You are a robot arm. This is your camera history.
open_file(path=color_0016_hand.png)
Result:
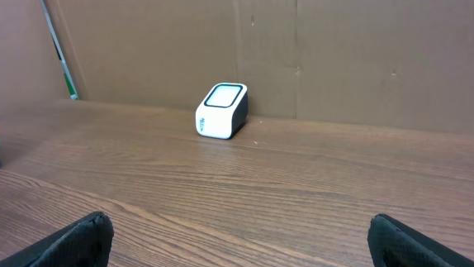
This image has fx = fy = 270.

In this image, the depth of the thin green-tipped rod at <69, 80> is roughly 989 mm.
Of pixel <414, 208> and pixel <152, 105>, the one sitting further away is pixel <152, 105>.
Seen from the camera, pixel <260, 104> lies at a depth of 674 mm.
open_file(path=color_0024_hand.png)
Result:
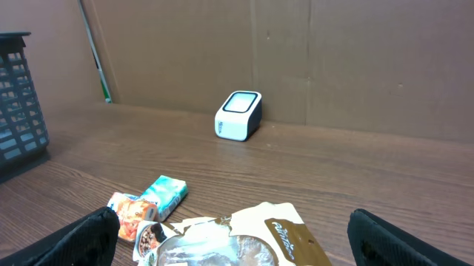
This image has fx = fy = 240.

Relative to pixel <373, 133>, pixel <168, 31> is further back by 177 mm.
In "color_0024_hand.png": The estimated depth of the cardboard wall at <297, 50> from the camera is 577 mm.
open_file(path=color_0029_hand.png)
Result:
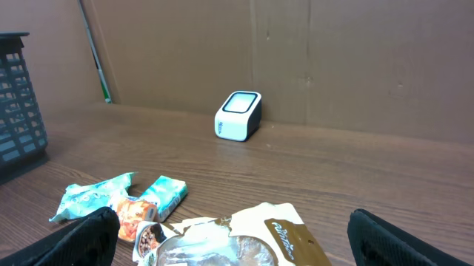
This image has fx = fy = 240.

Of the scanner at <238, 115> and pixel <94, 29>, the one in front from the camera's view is the scanner at <238, 115>.
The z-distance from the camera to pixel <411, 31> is 461 mm.
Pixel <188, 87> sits 775 mm from the camera.
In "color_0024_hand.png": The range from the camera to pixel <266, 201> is 377 mm.
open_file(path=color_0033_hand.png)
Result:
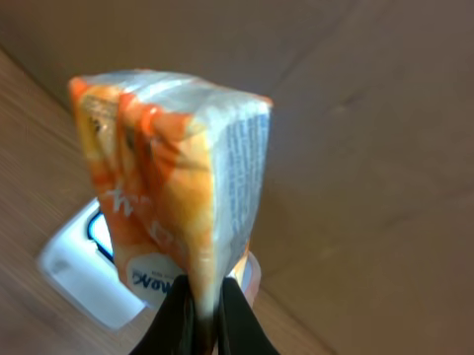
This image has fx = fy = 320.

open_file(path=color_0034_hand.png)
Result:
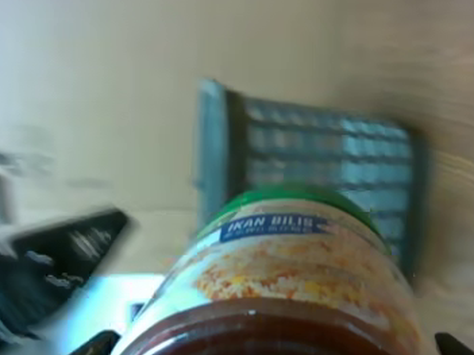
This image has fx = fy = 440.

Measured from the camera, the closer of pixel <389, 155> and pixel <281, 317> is pixel <281, 317>.
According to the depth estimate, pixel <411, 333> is 73 mm from the camera.
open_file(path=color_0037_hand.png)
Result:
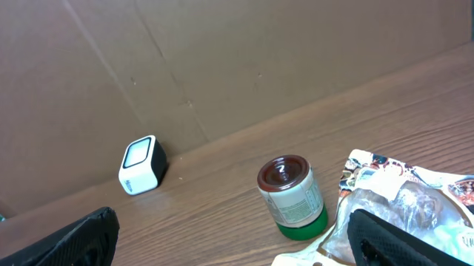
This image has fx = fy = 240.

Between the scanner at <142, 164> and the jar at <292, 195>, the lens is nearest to the jar.
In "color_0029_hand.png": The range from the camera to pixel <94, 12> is 851 mm.
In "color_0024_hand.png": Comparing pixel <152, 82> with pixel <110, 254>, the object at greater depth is pixel <152, 82>.
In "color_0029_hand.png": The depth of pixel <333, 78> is 558 mm.
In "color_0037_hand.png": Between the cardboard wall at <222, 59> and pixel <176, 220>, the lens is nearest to pixel <176, 220>.
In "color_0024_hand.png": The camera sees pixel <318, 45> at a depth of 550 mm.
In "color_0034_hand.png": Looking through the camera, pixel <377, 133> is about 518 mm away.
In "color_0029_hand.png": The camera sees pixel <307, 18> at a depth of 534 mm.
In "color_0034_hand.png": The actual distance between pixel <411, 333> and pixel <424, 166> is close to 509 mm.
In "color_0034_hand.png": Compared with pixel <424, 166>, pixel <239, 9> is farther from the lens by 333 mm.
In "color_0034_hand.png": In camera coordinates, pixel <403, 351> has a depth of 67 mm.
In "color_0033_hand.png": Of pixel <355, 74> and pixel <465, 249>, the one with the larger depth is pixel <465, 249>.
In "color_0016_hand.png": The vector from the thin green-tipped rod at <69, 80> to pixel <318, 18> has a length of 907 mm.
